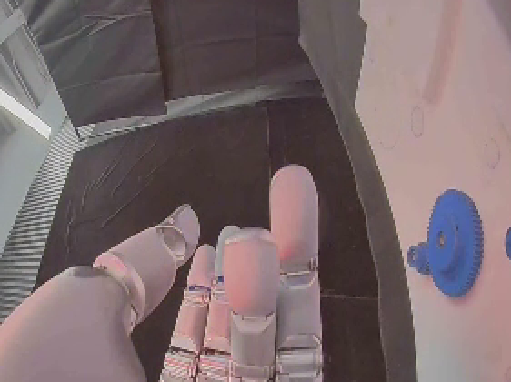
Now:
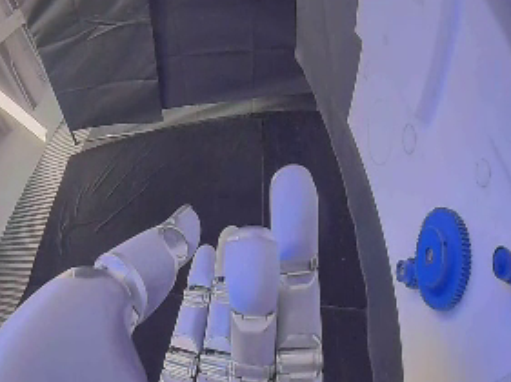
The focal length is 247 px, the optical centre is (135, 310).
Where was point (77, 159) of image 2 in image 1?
[82, 155]
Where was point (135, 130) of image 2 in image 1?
[139, 123]
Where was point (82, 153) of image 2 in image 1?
[87, 149]
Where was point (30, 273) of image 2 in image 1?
[37, 271]
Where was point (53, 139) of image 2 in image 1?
[57, 136]
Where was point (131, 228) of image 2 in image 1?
[138, 222]
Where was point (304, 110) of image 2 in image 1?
[310, 96]
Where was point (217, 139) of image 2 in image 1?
[222, 129]
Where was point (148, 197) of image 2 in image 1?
[154, 190]
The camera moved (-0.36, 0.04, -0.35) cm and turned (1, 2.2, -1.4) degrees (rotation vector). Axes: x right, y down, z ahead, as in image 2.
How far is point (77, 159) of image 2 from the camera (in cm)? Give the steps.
Match in image 1: (82, 155)
Lens distortion: too large to triangulate
Estimated depth ≈ 141.5 cm
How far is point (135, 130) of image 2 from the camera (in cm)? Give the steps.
Match in image 1: (139, 123)
Lens distortion: too large to triangulate
Estimated depth ≈ 130.4 cm
